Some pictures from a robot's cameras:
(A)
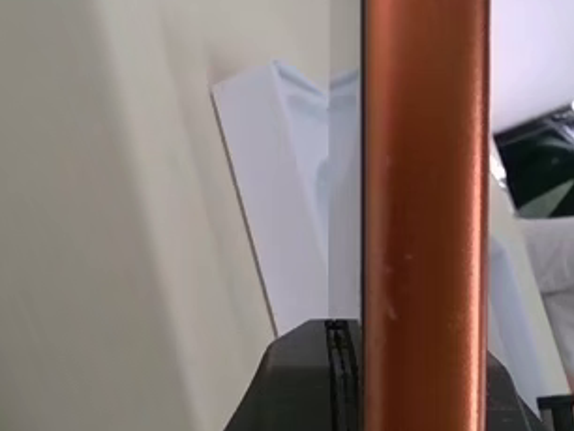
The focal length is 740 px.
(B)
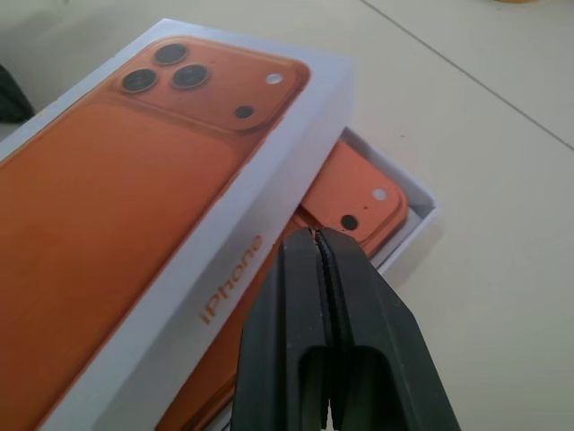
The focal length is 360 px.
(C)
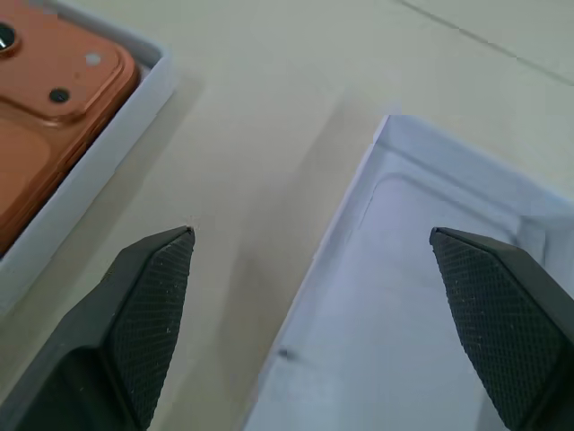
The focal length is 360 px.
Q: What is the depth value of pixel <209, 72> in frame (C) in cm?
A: Roughly 17.5 cm from the viewpoint.
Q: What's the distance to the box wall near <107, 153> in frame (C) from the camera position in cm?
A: 13.3 cm or so.
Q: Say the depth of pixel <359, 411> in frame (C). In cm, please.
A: 12.3 cm, roughly.
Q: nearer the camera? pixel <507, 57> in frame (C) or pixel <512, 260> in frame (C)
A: I'd say pixel <512, 260> in frame (C).
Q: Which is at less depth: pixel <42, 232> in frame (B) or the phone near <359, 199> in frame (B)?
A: The nearer one is pixel <42, 232> in frame (B).
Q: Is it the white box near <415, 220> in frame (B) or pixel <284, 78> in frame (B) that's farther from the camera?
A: My answer is the white box near <415, 220> in frame (B).
